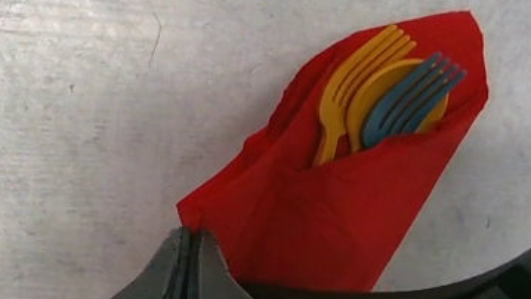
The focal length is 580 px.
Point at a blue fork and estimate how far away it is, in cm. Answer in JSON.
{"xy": [414, 96], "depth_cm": 23.3}
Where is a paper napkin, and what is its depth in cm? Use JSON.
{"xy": [337, 212], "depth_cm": 23.0}
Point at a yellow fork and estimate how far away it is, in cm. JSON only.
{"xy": [355, 86], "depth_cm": 23.2}
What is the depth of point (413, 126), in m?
0.236
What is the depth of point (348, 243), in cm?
23.2
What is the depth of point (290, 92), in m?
0.236
